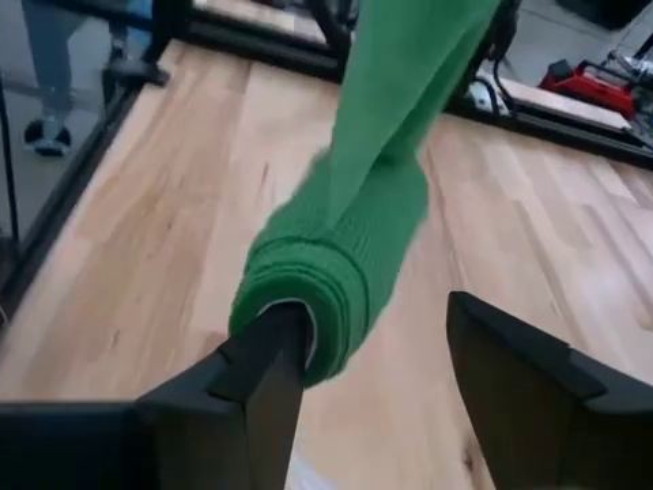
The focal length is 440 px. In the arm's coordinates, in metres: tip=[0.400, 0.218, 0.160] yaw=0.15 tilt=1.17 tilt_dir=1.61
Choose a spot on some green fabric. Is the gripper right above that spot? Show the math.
Green fabric: pixel (332, 240)
Spot straight below the gripper: (379, 316)
Error right in the picture ≈ -0.014 m
Error up in the picture ≈ 0.011 m
Picture right, in the arm's axes = (cos(yaw), sin(yaw)) = (cos(0.15), sin(0.15)) = (0.989, 0.149)
Picture up, in the arm's axes = (-sin(yaw), cos(yaw)) = (-0.149, 0.989)
Move = error right × picture right + error up × picture up = -0.014 × (0.989, 0.149) + 0.011 × (-0.149, 0.989) = (-0.015, 0.009) m
Target = tip + move = (0.400, 0.218) + (-0.015, 0.009) = (0.385, 0.227) m
Distance to move = √((-0.015)² + 0.009²) = 0.017 m
Lined up (within 0.02 m)? 0.017 < 0.02, so yes
